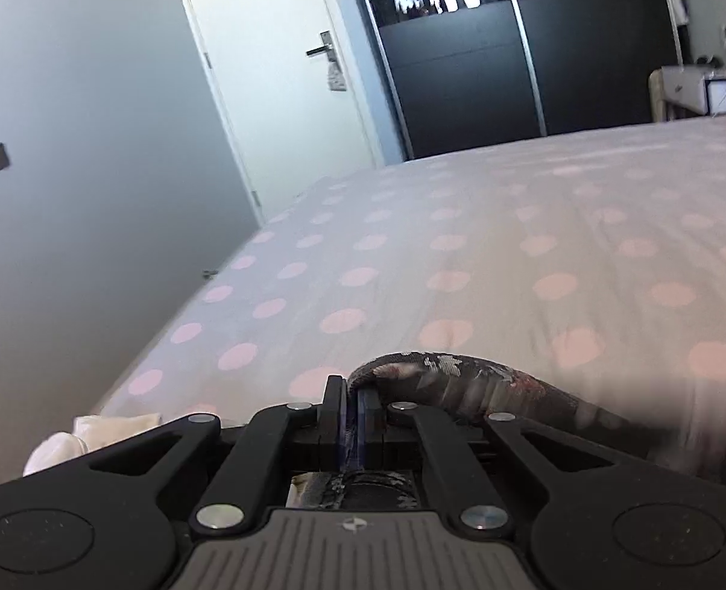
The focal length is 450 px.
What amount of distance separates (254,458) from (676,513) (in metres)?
0.075

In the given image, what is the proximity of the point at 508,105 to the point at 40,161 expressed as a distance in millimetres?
2132

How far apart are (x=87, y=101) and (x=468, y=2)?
183.1 cm

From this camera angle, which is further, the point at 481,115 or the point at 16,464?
the point at 481,115

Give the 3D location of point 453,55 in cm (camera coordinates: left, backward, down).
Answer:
(-48.3, -207.4, -124.6)

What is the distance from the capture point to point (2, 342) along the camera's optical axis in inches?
38.78

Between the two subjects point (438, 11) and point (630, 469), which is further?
point (438, 11)

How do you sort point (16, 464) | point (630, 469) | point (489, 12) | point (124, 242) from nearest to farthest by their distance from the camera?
1. point (630, 469)
2. point (16, 464)
3. point (124, 242)
4. point (489, 12)

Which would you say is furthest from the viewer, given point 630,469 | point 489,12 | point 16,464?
point 489,12

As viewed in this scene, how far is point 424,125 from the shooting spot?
2.343m

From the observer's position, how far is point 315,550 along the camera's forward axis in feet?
0.179

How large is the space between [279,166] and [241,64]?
0.549m

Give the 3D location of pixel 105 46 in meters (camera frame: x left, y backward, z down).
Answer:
(0.898, -1.203, -0.865)

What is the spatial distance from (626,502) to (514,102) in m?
2.417

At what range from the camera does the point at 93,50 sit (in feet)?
3.818

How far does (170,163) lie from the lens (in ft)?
4.982

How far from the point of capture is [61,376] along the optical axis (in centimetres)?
116.3

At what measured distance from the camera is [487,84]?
2.104 m

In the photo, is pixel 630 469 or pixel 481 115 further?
pixel 481 115

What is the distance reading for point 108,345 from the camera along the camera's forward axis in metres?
1.320

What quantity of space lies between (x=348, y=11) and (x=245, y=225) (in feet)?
4.248

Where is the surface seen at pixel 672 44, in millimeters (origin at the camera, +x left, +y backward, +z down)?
(-1583, -1594, -1239)

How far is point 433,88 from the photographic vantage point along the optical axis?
2216mm
